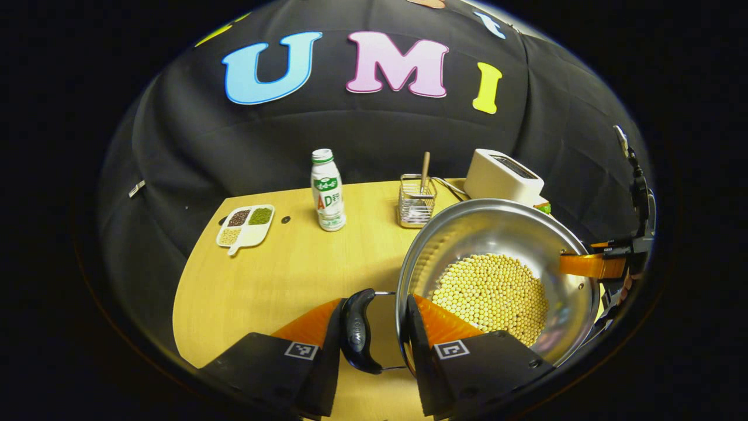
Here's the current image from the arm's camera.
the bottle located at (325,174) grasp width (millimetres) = 61
